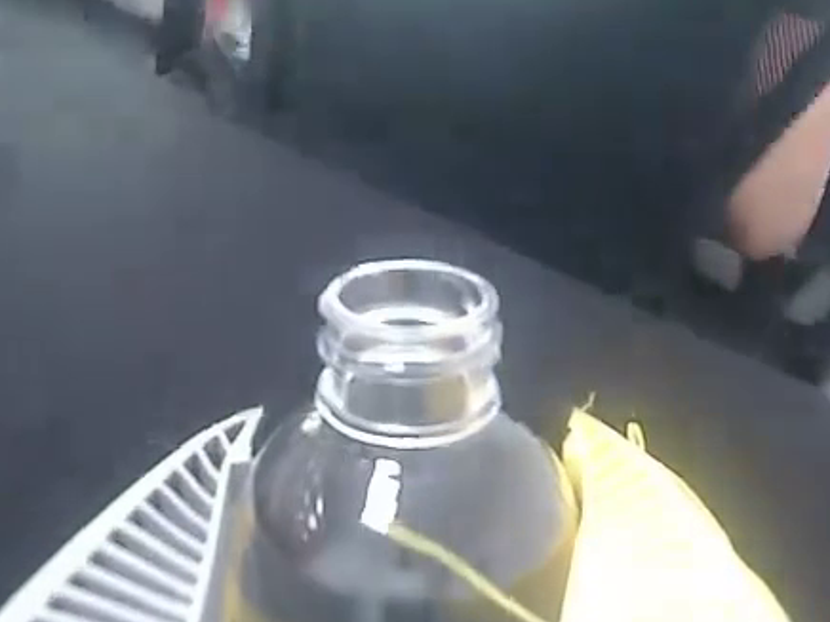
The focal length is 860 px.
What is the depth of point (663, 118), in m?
0.614
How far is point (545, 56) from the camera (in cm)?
61.3
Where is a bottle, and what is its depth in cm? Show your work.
Location: (383, 485)
Opposite edges: (242, 505), (573, 505)
Size in the image = 573 − 242 = 331 px
Physical size ≈ 4.2 cm
Distance = focal length × physical size ÷ size in the image = 860 × 4.2 ÷ 331 = 10.9 cm
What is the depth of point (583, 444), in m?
0.121
